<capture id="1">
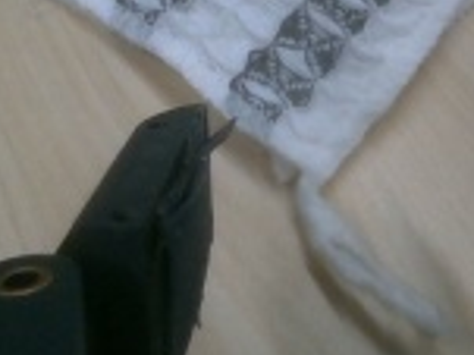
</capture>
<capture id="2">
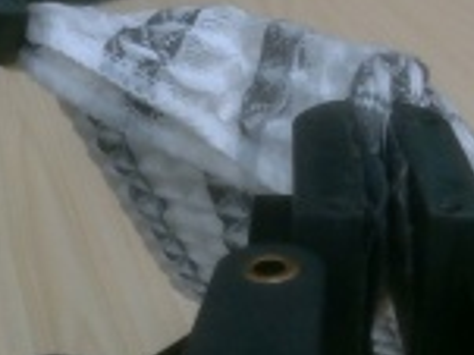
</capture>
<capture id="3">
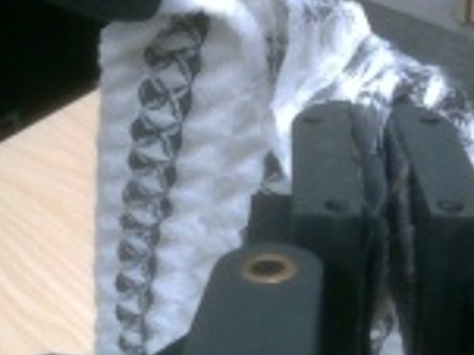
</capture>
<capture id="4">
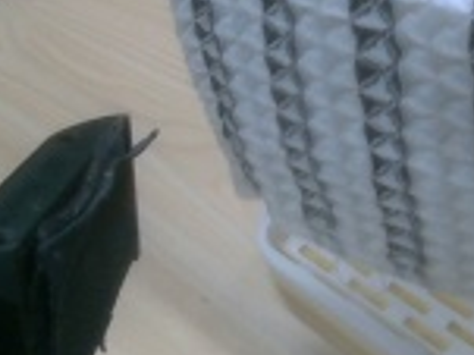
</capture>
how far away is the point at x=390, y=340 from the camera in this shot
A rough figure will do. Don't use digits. Twenty-seven centimetres
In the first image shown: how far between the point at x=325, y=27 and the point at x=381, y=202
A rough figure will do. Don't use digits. Four centimetres
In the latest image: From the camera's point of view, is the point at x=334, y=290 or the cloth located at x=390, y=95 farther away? The point at x=334, y=290
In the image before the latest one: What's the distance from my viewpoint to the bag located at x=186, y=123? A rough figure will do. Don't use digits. Thirteen centimetres
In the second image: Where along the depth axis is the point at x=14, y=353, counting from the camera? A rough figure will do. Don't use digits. Thirty-two centimetres
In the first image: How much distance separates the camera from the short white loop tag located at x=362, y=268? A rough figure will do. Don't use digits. Thirteen centimetres
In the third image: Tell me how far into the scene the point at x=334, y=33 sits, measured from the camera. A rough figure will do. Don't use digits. Thirteen centimetres
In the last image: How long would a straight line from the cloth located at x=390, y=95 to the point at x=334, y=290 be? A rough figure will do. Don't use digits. Fourteen centimetres
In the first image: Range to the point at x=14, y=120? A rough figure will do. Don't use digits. Fifteen centimetres
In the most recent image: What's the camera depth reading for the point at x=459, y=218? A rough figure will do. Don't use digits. Nineteen centimetres
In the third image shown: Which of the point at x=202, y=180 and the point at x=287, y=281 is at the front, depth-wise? The point at x=287, y=281
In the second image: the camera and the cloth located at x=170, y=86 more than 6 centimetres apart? Yes
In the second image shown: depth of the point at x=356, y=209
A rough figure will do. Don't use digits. Eight centimetres
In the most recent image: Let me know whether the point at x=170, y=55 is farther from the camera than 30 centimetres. Yes
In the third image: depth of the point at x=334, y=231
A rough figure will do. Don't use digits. Eight centimetres
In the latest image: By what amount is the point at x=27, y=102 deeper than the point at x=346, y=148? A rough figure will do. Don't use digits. Twenty-nine centimetres
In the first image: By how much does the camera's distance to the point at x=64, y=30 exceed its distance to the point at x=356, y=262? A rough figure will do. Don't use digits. Three centimetres
